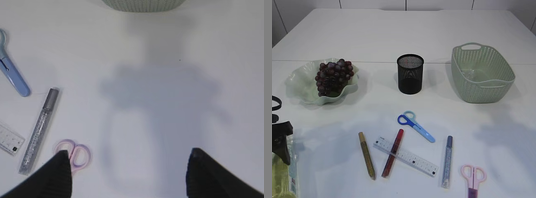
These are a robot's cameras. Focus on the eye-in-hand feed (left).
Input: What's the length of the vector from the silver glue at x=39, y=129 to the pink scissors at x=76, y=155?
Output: 2.5 inches
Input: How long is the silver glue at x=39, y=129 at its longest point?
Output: 5.2 inches
